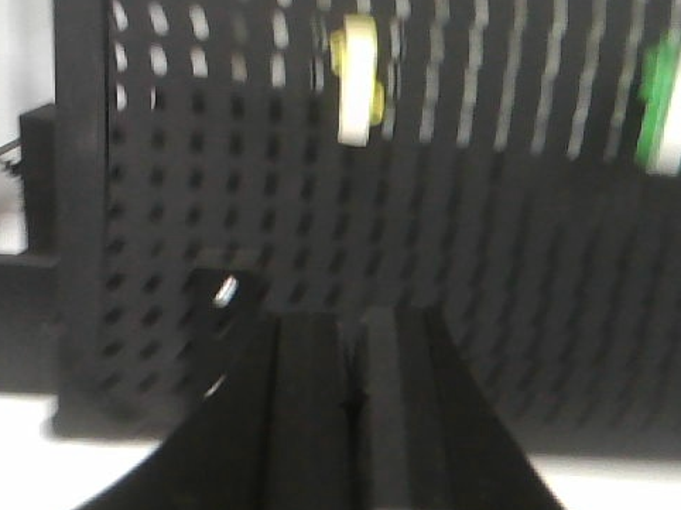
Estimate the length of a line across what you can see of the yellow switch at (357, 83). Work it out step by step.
Real span ≈ 5.4 cm
Endpoints: (352, 13), (363, 145)
Apparent span = √((363 - 352)² + (145 - 13)²) = 132 px
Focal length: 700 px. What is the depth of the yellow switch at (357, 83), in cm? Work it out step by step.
Depth = focal length · real span / apparent span = 700 · 5.4 / 132 = 28.6 cm
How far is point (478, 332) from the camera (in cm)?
32.3
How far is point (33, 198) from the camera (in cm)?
39.9
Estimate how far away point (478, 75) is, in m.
0.293
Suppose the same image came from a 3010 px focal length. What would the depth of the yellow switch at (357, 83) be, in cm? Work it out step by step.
Depth = focal length · real span / apparent span = 3010 · 5.4 / 132 = 123.1 cm
